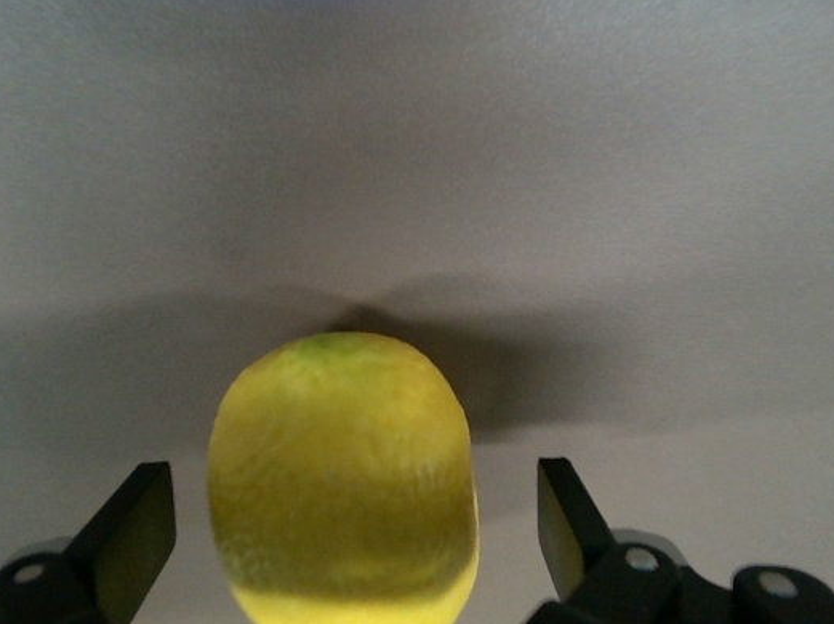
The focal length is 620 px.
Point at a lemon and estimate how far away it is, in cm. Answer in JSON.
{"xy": [341, 487], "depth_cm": 12.5}
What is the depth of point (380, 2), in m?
0.129
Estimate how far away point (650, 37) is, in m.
0.130
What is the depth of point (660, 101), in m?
0.135
